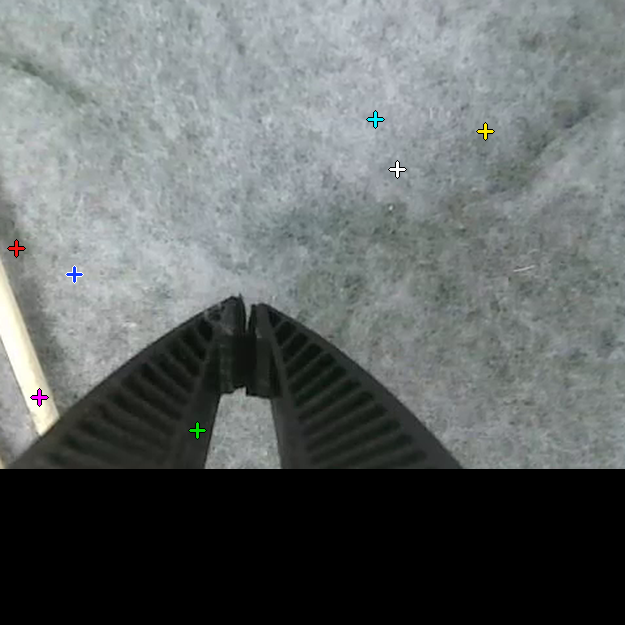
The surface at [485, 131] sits 15 centimeters from the camera.
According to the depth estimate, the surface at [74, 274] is 14 centimeters from the camera.
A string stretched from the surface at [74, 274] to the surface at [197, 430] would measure 6 centimeters.
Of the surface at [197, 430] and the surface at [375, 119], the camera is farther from the surface at [375, 119].
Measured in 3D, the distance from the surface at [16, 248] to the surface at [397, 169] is 9 centimeters.
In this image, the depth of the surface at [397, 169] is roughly 15 centimeters.
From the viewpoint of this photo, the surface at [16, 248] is 14 centimeters away.
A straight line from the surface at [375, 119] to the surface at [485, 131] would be 3 centimeters long.
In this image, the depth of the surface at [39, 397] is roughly 14 centimeters.
